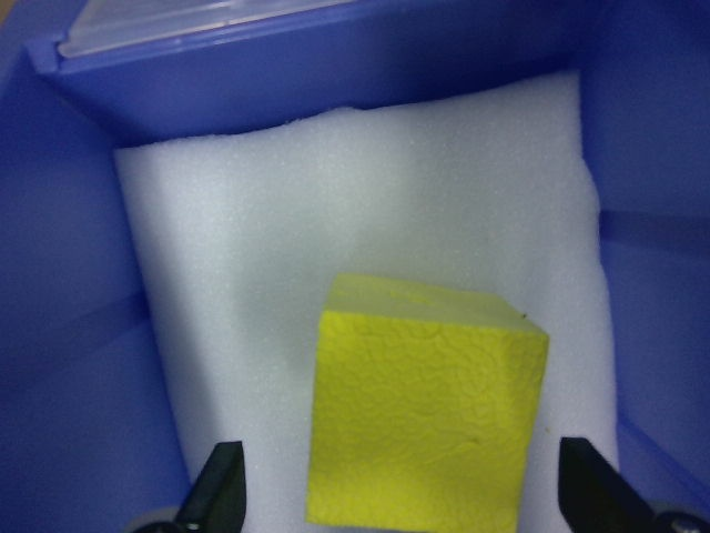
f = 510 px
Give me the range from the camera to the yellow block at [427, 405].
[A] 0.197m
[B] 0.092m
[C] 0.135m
[C]
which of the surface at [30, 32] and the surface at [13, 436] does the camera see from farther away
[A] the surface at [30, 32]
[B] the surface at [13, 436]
[A]
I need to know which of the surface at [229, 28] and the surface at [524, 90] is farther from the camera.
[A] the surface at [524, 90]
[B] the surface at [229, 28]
[A]
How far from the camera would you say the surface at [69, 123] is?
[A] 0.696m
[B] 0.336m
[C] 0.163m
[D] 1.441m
[C]
